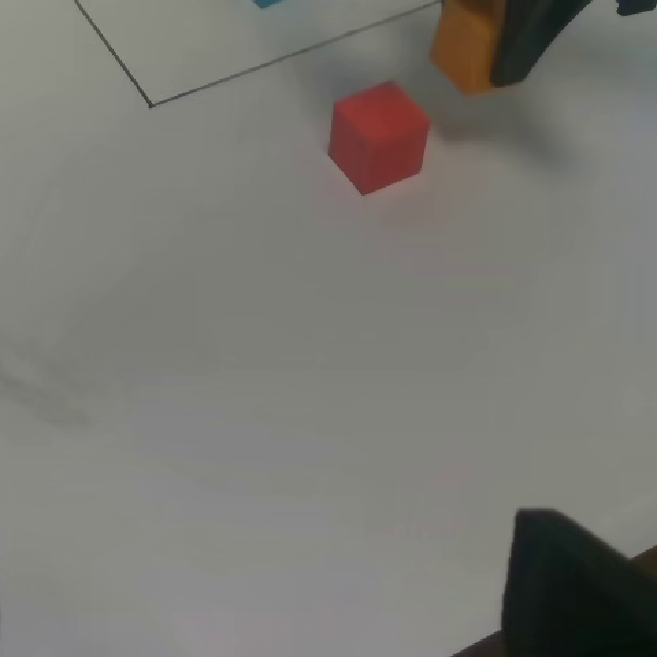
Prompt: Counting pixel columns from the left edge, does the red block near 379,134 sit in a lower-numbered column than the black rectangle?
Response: No.

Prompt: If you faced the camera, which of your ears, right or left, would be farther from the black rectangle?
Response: Left.

